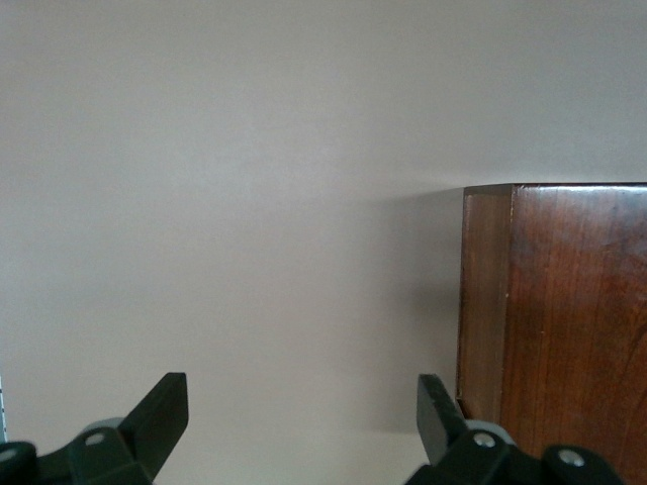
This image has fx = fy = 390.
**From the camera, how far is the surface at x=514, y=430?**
41.8 cm

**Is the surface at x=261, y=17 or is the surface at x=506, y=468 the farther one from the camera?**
The surface at x=261, y=17

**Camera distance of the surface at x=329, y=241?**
63.1 cm

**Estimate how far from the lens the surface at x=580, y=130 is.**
56.7 cm

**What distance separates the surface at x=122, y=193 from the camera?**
66.2 cm

